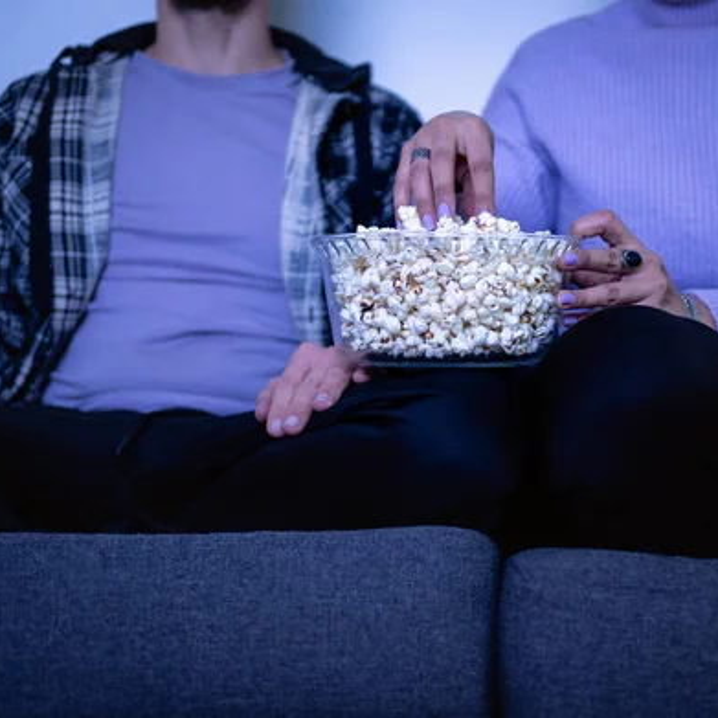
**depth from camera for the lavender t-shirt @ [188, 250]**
Roughly 74.5 inches from the viewpoint.

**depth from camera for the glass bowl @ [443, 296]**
Roughly 52.5 inches from the viewpoint.

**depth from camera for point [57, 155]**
Roughly 75.6 inches from the viewpoint.

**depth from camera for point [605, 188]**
Roughly 70.0 inches from the viewpoint.

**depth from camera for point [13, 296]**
Roughly 74.4 inches from the viewpoint.

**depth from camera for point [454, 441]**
Roughly 53.4 inches from the viewpoint.

